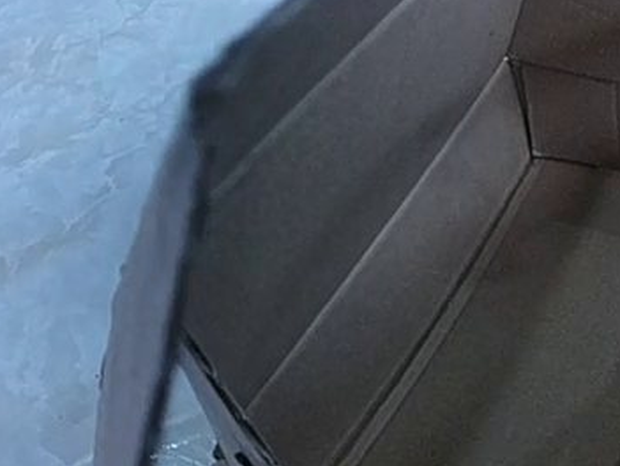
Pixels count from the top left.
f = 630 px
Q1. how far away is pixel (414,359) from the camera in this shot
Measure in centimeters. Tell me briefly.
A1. Seen from the camera, pixel (414,359) lies at a depth of 20.8 cm.

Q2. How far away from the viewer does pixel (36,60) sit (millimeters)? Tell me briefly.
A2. Pixel (36,60) appears at a camera distance of 280 mm.

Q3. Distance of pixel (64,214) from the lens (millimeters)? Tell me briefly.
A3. Measured from the camera, pixel (64,214) is 234 mm away.

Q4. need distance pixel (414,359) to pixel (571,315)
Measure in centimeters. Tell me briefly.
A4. The distance of pixel (414,359) from pixel (571,315) is about 5.9 cm.

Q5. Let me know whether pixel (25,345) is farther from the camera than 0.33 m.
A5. no

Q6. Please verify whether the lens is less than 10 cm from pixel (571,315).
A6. no

